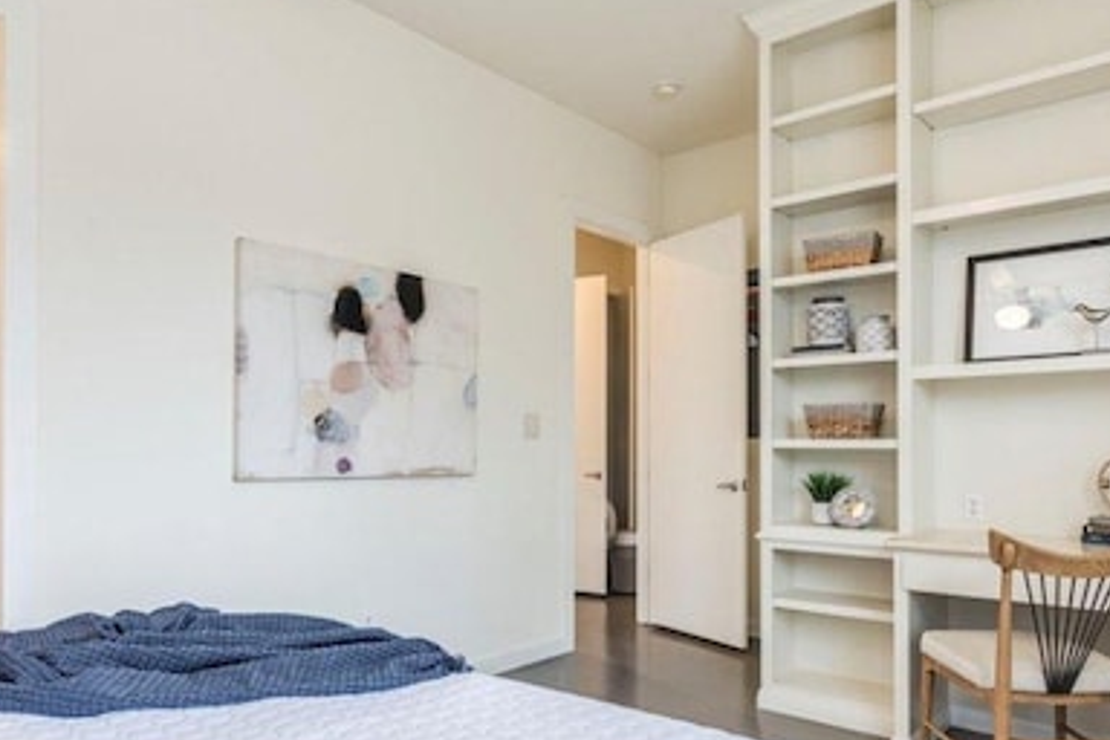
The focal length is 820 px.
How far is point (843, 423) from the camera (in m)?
3.35
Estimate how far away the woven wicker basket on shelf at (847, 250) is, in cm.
331.6
